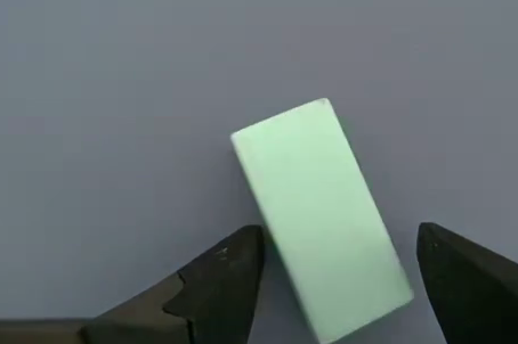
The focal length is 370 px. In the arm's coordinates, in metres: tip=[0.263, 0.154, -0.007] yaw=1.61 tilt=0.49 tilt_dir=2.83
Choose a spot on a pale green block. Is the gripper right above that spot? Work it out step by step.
Pale green block: pixel (322, 214)
Going straight down, the gripper lands at: (337, 243)
Error right in the image: about -0.009 m
Error up in the image: about 0.008 m
Image right, in the arm's axes = (cos(yaw), sin(yaw)) = (cos(1.61), sin(1.61)) = (-0.039, 0.999)
Image up, in the arm's axes = (-sin(yaw), cos(yaw)) = (-0.999, -0.039)
Move = error right * image right + error up * image up = -0.009 * (-0.039, 0.999) + 0.008 * (-0.999, -0.039) = (-0.008, -0.009) m
Target = tip + move = (0.263, 0.154) + (-0.008, -0.009) = (0.255, 0.145) m
Length of the move = sqrt((-0.008)^2 + (-0.009)^2) = 0.012 m
Lined up (within 0.02 m)? 0.012 < 0.02, so yes
